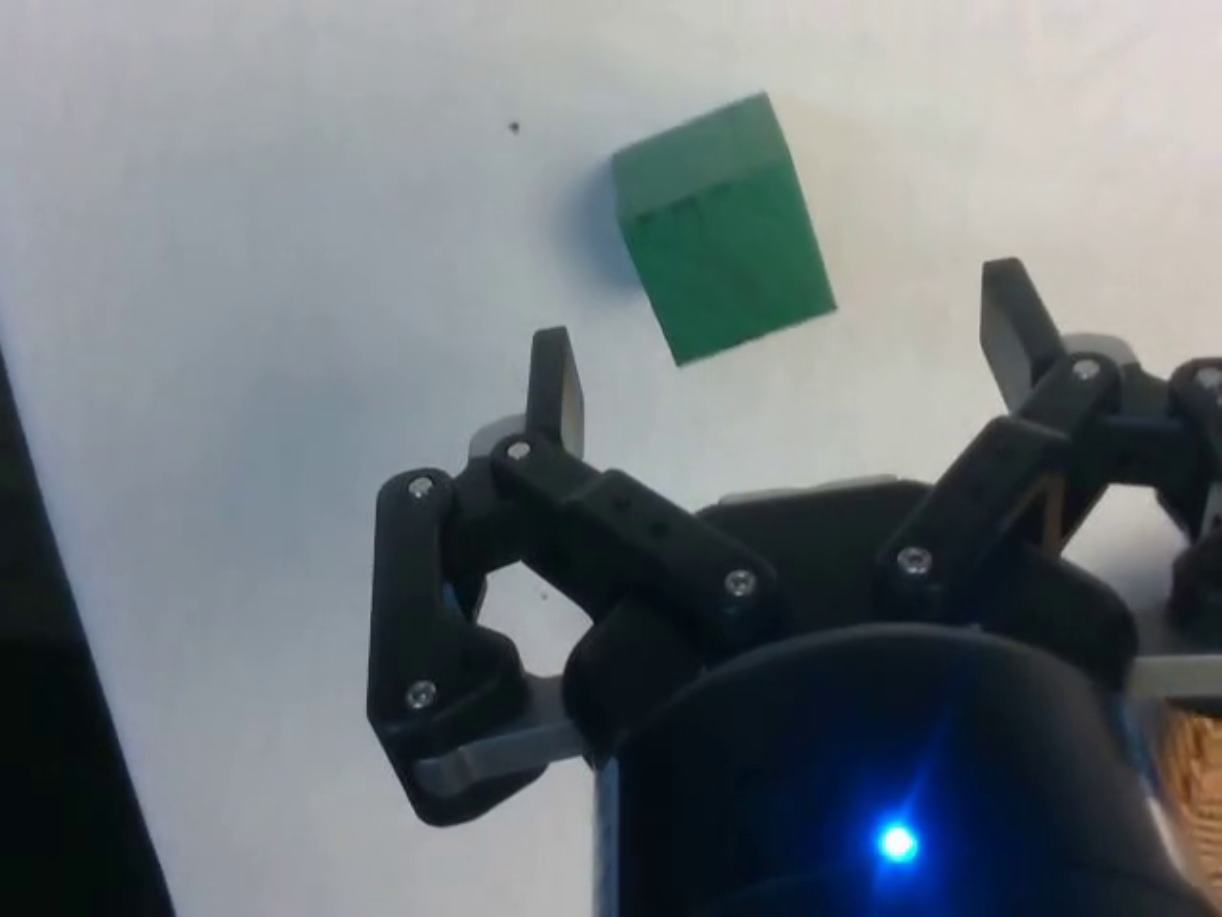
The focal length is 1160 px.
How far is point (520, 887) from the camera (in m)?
0.561
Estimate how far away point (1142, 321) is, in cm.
39.3
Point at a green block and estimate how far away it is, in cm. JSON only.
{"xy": [728, 228], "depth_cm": 30.1}
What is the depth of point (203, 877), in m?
0.549
